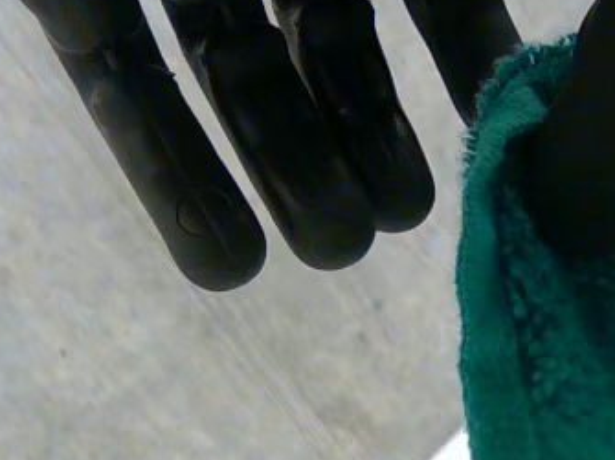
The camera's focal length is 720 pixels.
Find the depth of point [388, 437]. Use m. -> 0.749 m
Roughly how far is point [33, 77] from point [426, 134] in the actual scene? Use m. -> 0.407 m
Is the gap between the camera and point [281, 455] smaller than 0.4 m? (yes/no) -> No
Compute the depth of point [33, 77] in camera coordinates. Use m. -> 0.724 m
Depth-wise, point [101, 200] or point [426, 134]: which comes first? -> Point [101, 200]
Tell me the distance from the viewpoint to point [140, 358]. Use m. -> 0.699 m
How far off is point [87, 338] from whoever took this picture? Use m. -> 0.690 m
